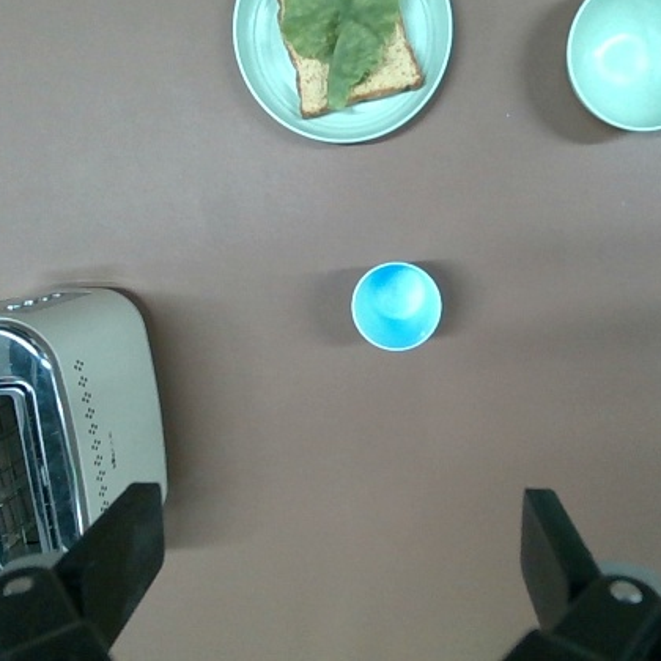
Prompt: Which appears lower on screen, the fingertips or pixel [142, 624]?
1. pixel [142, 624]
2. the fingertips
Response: 1

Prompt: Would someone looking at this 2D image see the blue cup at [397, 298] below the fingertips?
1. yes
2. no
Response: 2

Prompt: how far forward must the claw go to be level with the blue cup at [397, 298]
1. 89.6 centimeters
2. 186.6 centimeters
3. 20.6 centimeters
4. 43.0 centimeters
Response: 4

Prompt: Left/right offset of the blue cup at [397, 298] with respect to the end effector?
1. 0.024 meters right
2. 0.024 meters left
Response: 1

